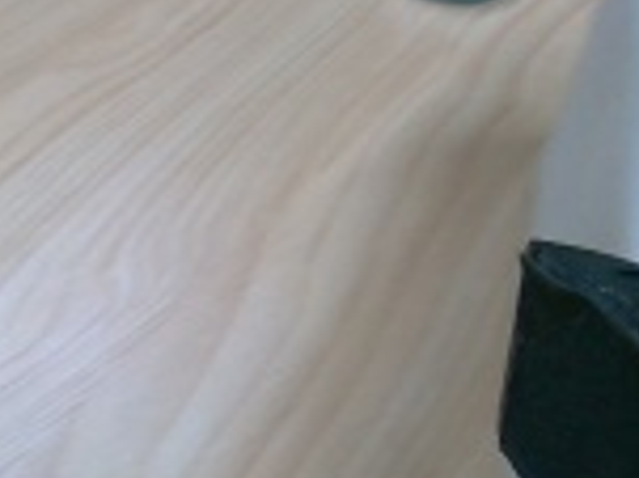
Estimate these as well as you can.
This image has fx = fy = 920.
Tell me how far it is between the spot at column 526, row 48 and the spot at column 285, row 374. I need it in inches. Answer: Straight line: 7.3 inches.
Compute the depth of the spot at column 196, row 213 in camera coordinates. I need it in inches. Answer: Close to 10.9 inches.
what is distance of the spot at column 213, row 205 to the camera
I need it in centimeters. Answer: The camera is 28.1 centimeters from the spot at column 213, row 205.
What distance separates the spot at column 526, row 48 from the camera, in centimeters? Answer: It's roughly 37.1 centimeters from the lens.
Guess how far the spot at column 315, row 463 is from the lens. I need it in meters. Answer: Around 0.227 meters.
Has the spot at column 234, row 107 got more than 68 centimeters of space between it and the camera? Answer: nope
